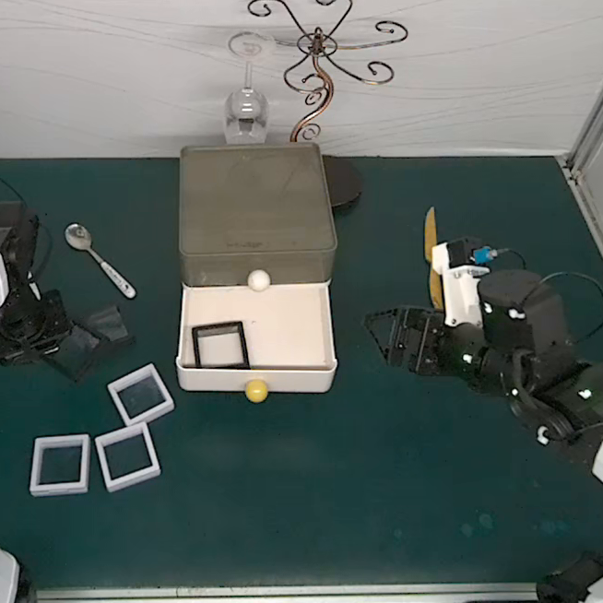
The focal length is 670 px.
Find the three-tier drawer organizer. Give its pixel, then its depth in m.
(258, 247), 0.853 m
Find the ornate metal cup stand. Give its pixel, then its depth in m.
(308, 75), 0.869 m
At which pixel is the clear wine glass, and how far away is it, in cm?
(245, 110), 97.1 cm
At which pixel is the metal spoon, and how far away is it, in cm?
(76, 234), 110.9 cm
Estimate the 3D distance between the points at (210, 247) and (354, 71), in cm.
30.0
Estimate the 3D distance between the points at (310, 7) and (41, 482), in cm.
75.6
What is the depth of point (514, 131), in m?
1.23
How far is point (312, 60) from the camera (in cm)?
96.4
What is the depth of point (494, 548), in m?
0.83
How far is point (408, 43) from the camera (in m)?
0.94
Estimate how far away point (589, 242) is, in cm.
113.2
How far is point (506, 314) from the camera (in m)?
0.59
